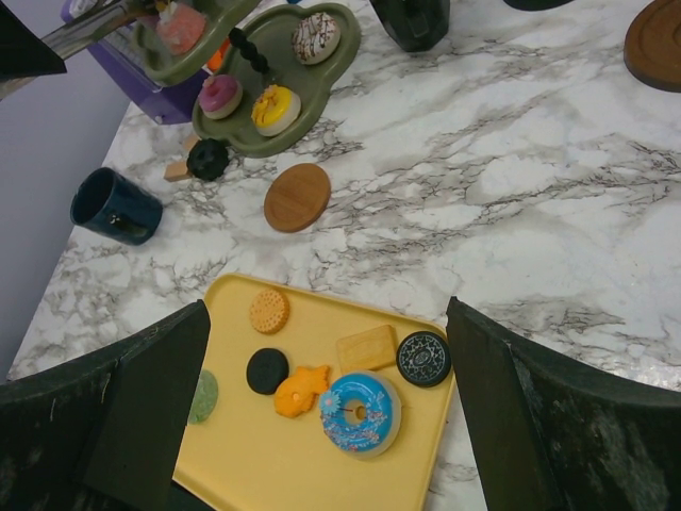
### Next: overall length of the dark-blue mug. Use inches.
4.6 inches

